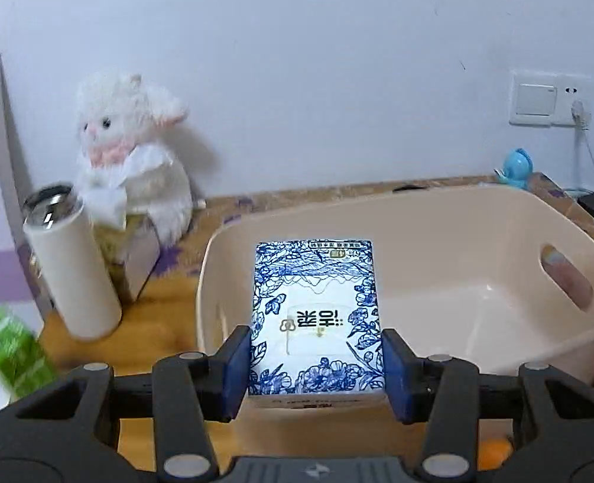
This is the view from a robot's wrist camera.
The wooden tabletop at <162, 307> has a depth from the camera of 463 mm.
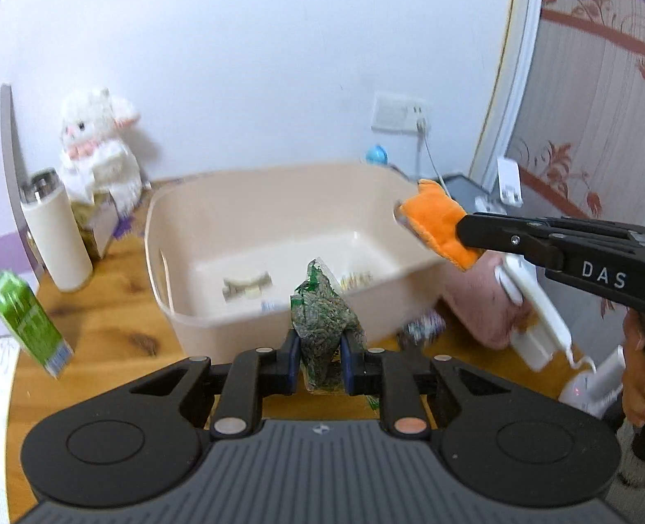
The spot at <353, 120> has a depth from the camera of 639 mm.
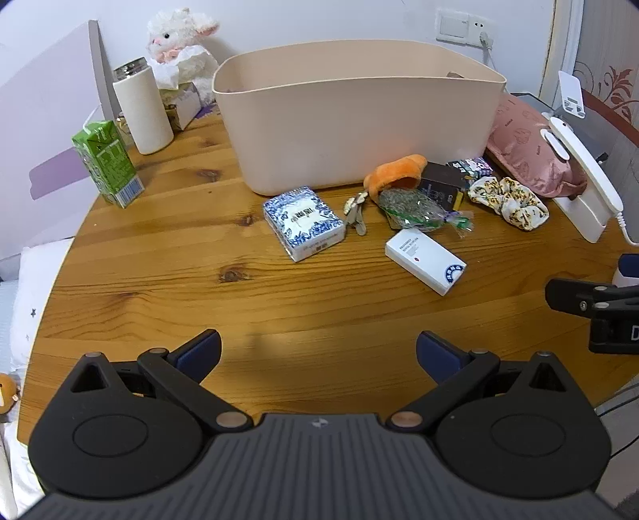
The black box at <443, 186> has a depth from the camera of 252 mm.
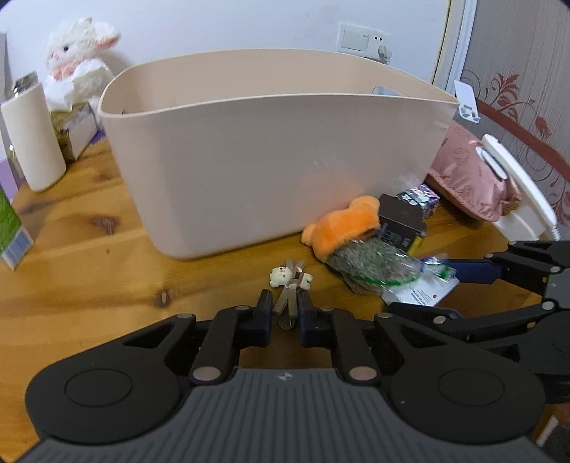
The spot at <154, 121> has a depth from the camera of 99 mm.
